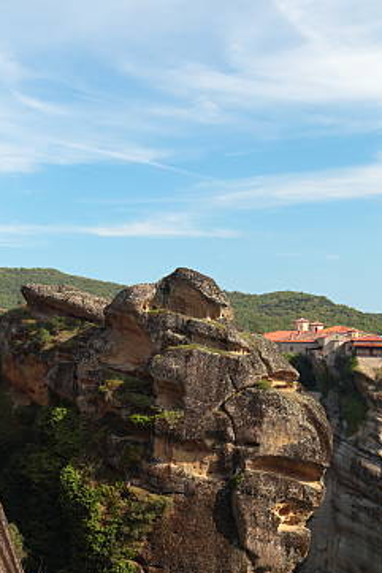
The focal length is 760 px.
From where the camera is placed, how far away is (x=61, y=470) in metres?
25.4

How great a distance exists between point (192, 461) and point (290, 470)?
317 cm

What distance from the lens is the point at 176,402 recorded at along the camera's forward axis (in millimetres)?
25008

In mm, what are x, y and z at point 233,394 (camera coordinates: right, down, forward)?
(1392, 3541, 24693)

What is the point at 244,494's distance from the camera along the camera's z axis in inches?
927

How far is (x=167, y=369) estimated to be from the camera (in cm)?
2499

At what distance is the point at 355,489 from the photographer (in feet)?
133

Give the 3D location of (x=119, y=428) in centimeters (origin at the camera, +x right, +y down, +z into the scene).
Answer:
(-242, 483, 2580)

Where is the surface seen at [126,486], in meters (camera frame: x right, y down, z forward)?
(-2.11, 6.51, 24.59)

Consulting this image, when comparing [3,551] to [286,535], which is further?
[286,535]

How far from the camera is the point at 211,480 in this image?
2409cm

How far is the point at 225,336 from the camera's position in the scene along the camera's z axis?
83.2ft

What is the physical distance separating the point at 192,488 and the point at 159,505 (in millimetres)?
1178

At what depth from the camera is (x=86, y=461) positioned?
25.6m

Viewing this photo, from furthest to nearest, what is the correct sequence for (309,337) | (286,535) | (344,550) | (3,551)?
(309,337), (344,550), (286,535), (3,551)

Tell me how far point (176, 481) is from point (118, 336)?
19.1 ft

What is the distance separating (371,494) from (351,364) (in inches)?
310

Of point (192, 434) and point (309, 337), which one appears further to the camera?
point (309, 337)

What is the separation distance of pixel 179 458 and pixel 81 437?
385 centimetres

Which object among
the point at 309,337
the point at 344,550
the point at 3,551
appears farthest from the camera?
the point at 309,337

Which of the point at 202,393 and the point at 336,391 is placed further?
the point at 336,391

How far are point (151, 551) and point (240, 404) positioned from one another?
5360 millimetres

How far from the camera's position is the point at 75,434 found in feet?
86.3
